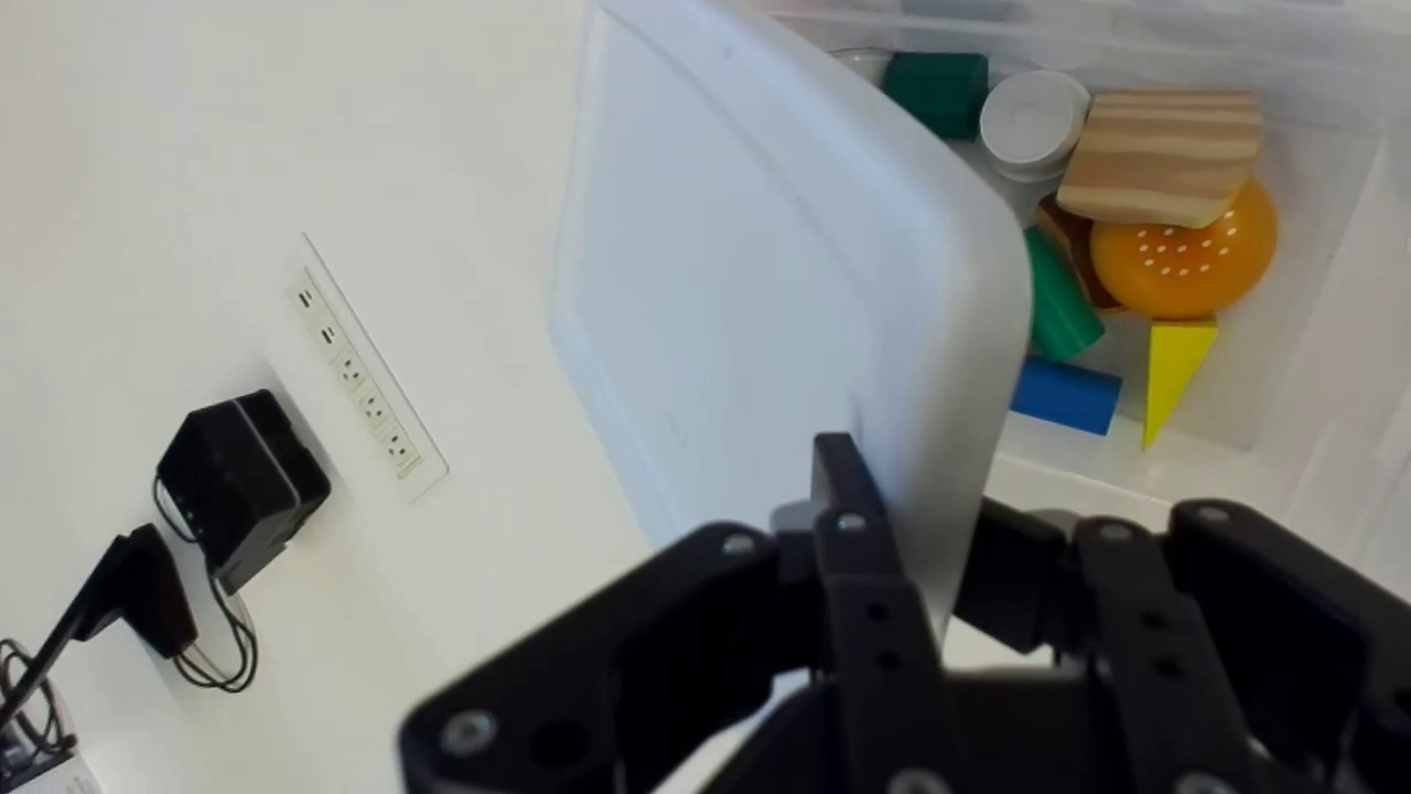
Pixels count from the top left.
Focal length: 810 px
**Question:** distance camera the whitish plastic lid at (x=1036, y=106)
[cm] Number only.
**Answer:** 35.6

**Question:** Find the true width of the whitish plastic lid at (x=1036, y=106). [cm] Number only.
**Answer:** 4.3

